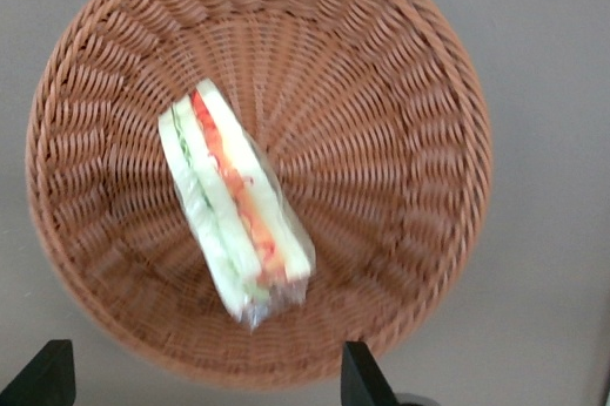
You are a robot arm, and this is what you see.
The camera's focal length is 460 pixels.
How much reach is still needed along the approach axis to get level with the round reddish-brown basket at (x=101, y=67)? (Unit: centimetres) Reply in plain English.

The fingertips would come level with the round reddish-brown basket at (x=101, y=67) after a forward move of 15.4 centimetres.

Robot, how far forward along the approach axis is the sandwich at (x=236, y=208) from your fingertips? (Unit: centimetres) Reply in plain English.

The sandwich at (x=236, y=208) lies ahead of the gripper tips, along the gripper axis, by 8.8 centimetres.

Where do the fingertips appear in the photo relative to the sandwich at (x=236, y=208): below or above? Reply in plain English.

In the photo, the fingertips are below the sandwich at (x=236, y=208).

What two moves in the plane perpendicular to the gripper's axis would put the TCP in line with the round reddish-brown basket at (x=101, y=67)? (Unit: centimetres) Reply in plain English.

The alignment correction needed for the round reddish-brown basket at (x=101, y=67) in the end effector's frame is 8.0 centimetres to the left and 11.6 centimetres up.

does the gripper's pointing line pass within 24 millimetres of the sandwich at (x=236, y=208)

Nope.

